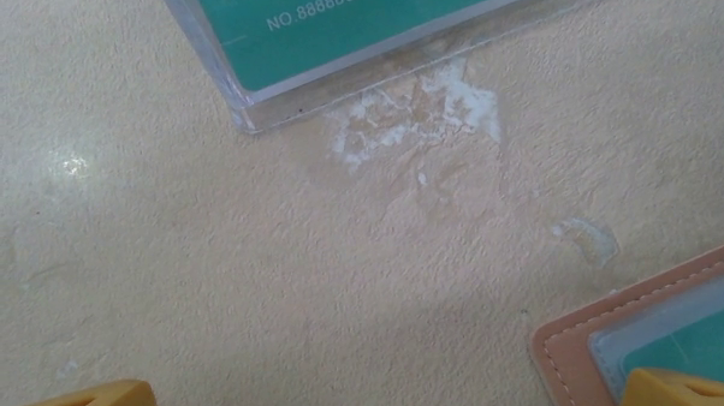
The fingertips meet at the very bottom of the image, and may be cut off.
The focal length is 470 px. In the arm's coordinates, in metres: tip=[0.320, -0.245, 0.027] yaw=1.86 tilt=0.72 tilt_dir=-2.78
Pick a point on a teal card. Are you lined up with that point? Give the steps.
Teal card: at (292, 5)
Going straight down, the gripper lands at: (386, 390)
Error right in the picture ≈ -0.021 m
Error up in the picture ≈ 0.081 m
Picture right, in the arm's axes = (cos(yaw), sin(yaw)) = (cos(1.86), sin(1.86)) = (-0.285, 0.958)
Picture up, in the arm's axes = (-sin(yaw), cos(yaw)) = (-0.958, -0.285)
Move = error right · picture right + error up · picture up = -0.021 · (-0.285, 0.958) + 0.081 · (-0.958, -0.285) = (-0.072, -0.043) m
New position = tip + move = (0.320, -0.245) + (-0.072, -0.043) = (0.248, -0.288) m
Distance to move = √((-0.072)² + (-0.043)²) = 0.084 m
Lined up (within 0.02 m)? 0.084 ≥ 0.02, so no
